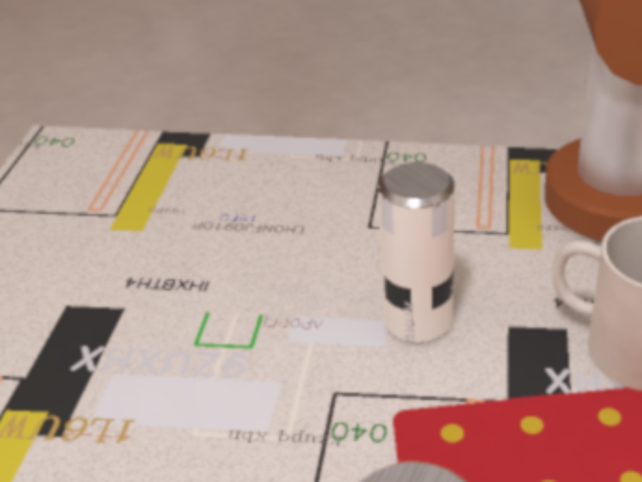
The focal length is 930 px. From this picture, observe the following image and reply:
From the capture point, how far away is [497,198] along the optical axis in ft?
2.751

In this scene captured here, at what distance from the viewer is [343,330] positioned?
0.717 meters

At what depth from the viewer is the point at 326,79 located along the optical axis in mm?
2686

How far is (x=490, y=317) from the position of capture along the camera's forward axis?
0.714m

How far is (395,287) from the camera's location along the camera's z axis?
0.668 meters

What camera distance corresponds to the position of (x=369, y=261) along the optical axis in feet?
2.560

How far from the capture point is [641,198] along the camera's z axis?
0.765 metres

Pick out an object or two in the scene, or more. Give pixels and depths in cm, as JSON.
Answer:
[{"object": "mug", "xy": [641, 317], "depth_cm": 60.0}]
